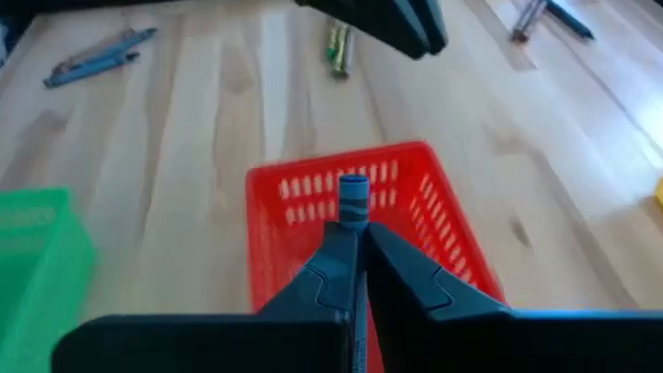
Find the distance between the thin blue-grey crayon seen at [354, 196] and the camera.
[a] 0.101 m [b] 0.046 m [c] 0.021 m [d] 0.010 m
[a]

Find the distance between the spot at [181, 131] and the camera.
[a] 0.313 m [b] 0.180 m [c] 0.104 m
[a]

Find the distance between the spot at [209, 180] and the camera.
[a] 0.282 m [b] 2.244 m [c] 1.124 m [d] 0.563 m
[a]

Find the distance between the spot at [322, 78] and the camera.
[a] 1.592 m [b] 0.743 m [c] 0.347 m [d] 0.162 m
[c]

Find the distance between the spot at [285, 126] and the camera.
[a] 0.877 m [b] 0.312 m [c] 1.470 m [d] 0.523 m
[b]

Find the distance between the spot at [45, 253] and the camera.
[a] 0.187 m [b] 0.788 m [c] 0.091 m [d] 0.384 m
[a]

